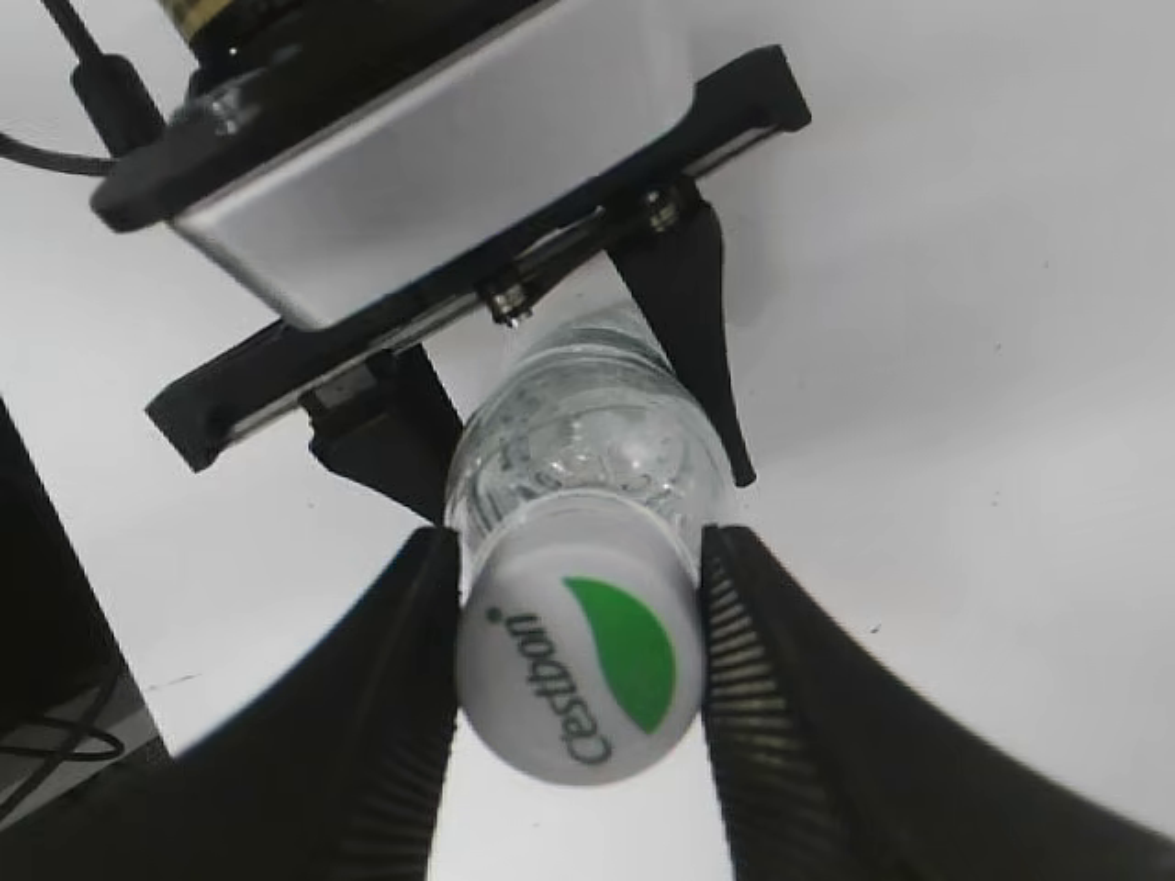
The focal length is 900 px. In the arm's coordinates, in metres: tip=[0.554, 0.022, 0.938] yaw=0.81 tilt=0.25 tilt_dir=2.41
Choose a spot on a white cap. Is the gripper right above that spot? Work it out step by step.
White cap: pixel (581, 672)
Going straight down, the gripper lands at: (583, 595)
Offset right in the image ≈ -0.001 m
Offset up in the image ≈ -0.002 m
Image right, in the arm's axes = (cos(yaw), sin(yaw)) = (cos(0.81), sin(0.81)) = (0.689, 0.724)
Image up, in the arm's axes = (-sin(yaw), cos(yaw)) = (-0.724, 0.689)
Move = offset right * image right + offset up * image up = -0.001 * (0.689, 0.724) + (-0.002) * (-0.724, 0.689) = (0.001, -0.002) m
Target = tip + move = (0.554, 0.022) + (0.001, -0.002) = (0.555, 0.020) m
Length of the move = sqrt(0.001^2 + (-0.002)^2) = 0.002 m
Lined up (within 0.02 m)? 0.002 < 0.02, so yes
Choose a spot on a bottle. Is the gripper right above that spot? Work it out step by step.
Bottle: pixel (573, 441)
Going straight down, the gripper lands at: (583, 595)
Offset right in the image ≈ -0.002 m
Offset up in the image ≈ 0.012 m
Image right, in the arm's axes = (cos(yaw), sin(yaw)) = (cos(0.81), sin(0.81)) = (0.689, 0.724)
Image up, in the arm's axes = (-sin(yaw), cos(yaw)) = (-0.724, 0.689)
Move = offset right * image right + offset up * image up = -0.002 * (0.689, 0.724) + 0.012 * (-0.724, 0.689) = (-0.010, 0.007) m
Target = tip + move = (0.554, 0.022) + (-0.010, 0.007) = (0.544, 0.029) m
Length of the move = sqrt((-0.010)^2 + 0.007^2) = 0.012 m
Lined up (within 0.02 m)? 0.012 < 0.02, so yes
